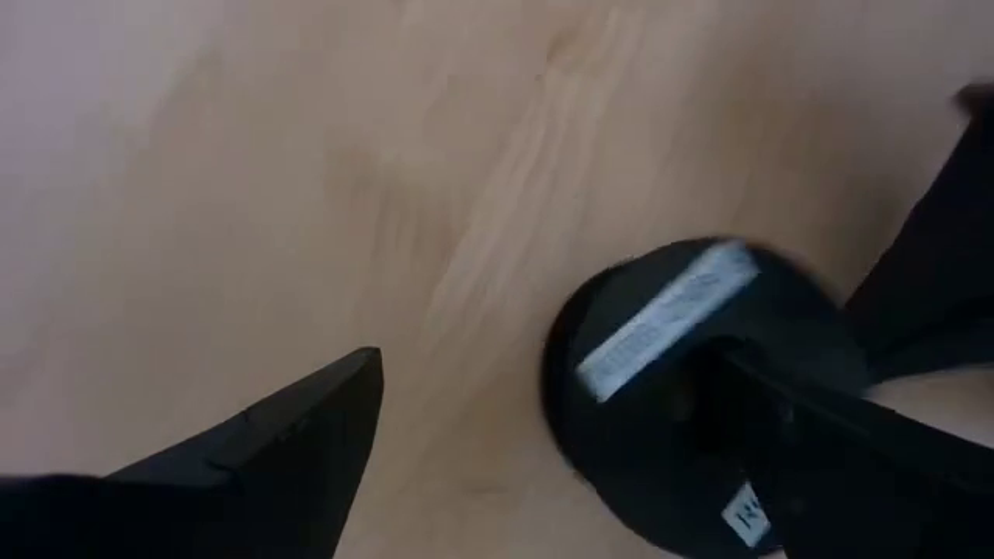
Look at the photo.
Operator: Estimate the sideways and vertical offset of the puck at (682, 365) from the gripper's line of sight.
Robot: right 1.1 inches and up 0.1 inches
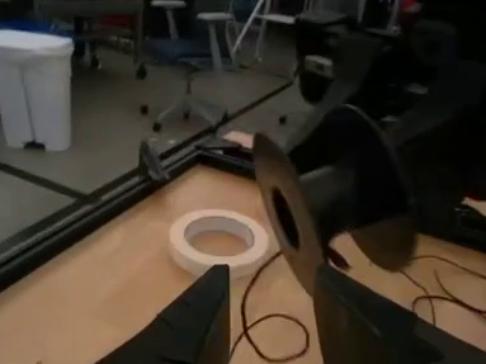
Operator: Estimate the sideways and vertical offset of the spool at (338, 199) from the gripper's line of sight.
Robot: right 1.0 inches and up 0.5 inches
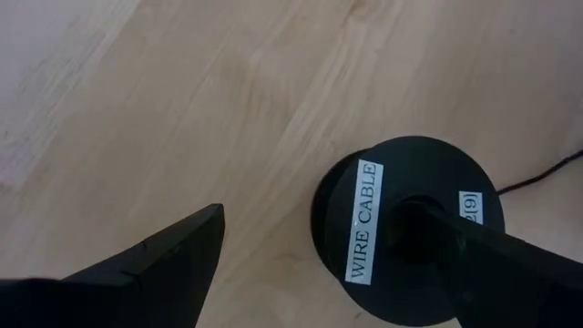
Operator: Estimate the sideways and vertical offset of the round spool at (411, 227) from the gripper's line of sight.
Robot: right 1.2 inches and down 0.0 inches
